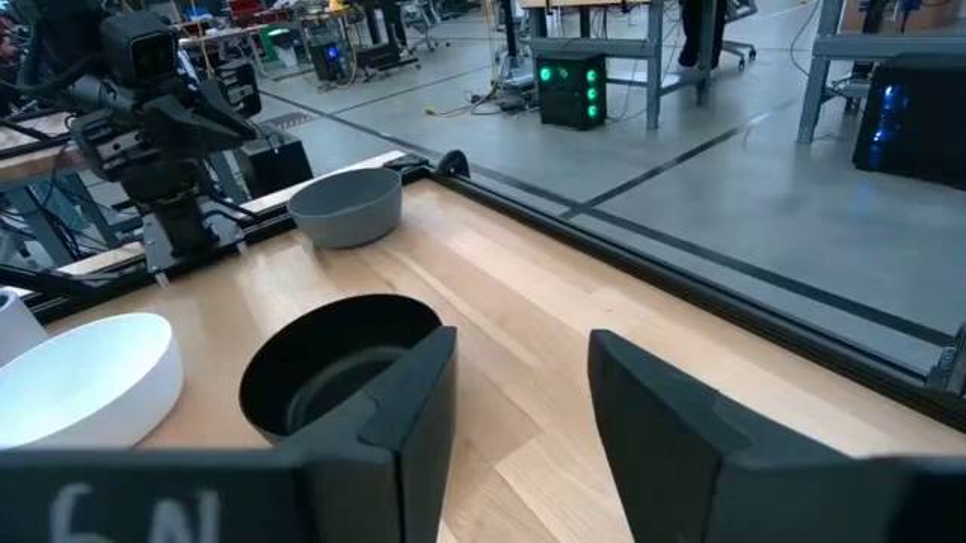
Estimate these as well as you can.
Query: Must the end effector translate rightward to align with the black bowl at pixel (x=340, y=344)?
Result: No.
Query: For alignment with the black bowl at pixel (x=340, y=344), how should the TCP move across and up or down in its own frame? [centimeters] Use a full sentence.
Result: To center the black bowl at pixel (x=340, y=344) on the tool axis, the gripper moves 14.4 centimetres to the left and 16.1 centimetres down.
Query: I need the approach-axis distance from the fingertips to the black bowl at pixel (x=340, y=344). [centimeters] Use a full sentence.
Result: The black bowl at pixel (x=340, y=344) lies ahead of the gripper tips, along the gripper axis, by 29.7 centimetres.
